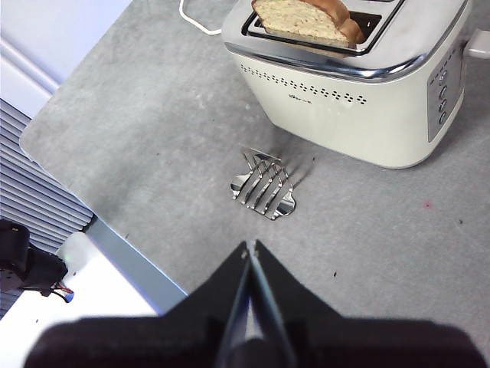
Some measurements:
### What's the approach distance from the fingertips to the rack at (263, 185)?
A) 36.9 centimetres B) 66.0 centimetres
A) 36.9 centimetres

### Relative to the gripper, how far over to the left or right is the rack at (263, 185)?
1.9 centimetres right

